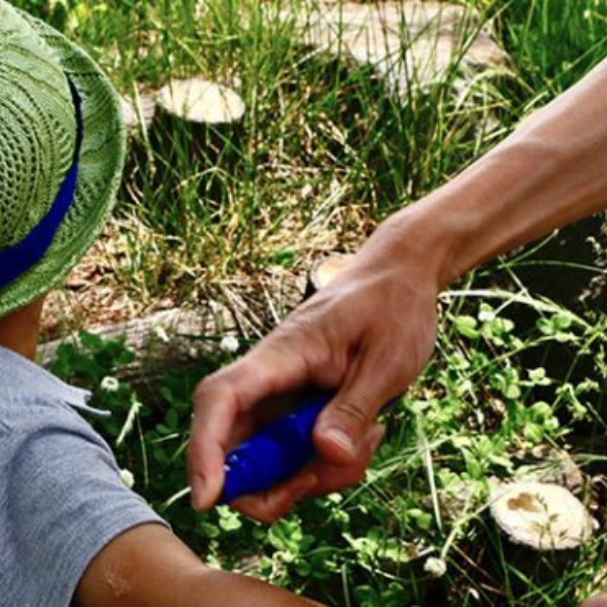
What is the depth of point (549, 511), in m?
2.887
